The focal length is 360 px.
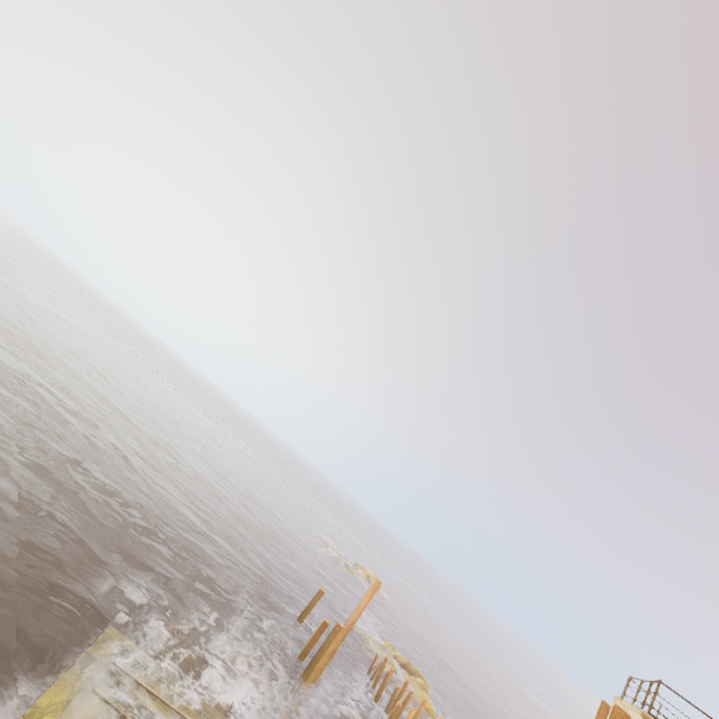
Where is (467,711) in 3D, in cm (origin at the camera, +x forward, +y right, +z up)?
(3359, 1013, -3291)

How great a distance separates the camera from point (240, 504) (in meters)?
40.1

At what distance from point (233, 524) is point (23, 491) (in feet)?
63.3

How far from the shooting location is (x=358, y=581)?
1822 inches

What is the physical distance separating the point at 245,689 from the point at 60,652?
6.58 metres

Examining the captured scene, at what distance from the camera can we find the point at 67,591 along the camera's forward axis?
1239 centimetres

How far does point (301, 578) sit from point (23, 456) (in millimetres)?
24160

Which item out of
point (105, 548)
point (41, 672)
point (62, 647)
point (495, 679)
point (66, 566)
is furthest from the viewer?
point (495, 679)

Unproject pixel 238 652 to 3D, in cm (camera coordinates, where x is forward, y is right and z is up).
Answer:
(1552, -521, -1264)

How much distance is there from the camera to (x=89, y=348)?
189 ft

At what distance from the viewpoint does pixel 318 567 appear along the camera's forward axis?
40469 millimetres

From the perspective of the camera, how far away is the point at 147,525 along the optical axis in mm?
20578

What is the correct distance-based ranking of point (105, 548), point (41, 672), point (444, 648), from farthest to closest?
1. point (444, 648)
2. point (105, 548)
3. point (41, 672)

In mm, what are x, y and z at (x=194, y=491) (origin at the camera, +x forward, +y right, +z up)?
(32344, -14807, -11876)

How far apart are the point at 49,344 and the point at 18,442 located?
98.2ft

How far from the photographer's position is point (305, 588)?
101ft

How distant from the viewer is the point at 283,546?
37.7 m

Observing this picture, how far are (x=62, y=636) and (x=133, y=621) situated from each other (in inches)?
117

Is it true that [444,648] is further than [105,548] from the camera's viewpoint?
Yes

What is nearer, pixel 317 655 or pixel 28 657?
pixel 28 657

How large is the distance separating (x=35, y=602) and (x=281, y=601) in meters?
17.1

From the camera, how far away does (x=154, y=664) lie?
1122 cm
